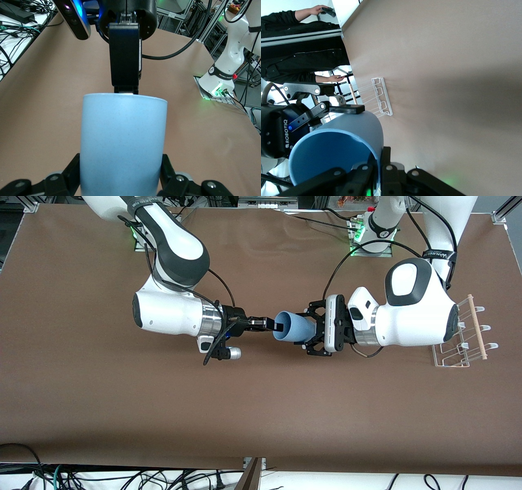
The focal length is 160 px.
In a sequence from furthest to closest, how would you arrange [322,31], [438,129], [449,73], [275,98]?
[322,31], [438,129], [449,73], [275,98]

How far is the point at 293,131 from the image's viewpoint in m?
0.231

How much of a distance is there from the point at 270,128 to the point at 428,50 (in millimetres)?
485

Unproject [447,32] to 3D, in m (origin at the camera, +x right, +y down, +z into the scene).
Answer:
(0.162, -0.193, 0.460)

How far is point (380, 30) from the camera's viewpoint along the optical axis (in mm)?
749

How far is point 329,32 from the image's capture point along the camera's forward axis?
1156 millimetres

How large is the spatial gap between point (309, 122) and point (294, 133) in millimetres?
31

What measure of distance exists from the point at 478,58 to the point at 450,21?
0.433 feet

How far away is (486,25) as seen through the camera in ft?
1.210

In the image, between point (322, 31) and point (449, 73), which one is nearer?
point (449, 73)

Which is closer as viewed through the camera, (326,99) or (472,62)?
(326,99)

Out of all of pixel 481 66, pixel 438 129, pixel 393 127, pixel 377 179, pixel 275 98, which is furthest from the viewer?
pixel 393 127

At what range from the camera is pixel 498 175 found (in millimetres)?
476

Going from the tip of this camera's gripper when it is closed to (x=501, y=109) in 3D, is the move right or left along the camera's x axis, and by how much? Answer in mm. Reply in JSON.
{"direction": "right", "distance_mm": 293}

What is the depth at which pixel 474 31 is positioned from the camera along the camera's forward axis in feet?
1.295

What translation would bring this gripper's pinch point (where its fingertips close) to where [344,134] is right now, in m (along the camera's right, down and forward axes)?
(-0.054, -0.012, 0.047)

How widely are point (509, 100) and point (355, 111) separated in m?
0.387

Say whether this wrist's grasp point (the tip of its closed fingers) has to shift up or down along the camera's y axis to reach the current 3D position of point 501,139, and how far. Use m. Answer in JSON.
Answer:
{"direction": "down", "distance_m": 0.051}

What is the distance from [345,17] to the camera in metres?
1.040

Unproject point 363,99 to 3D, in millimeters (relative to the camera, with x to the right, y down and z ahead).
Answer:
(-239, 6, 1287)

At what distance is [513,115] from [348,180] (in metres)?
0.429

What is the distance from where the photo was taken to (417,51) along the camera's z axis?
1.928ft

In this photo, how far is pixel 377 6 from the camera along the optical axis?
2.310 ft

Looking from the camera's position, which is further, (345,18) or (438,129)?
(345,18)

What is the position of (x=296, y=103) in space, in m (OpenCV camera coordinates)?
(-0.143, 0.007, 0.234)

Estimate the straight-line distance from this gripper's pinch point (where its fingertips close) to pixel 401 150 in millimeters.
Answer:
888

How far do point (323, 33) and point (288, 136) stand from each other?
3.631ft
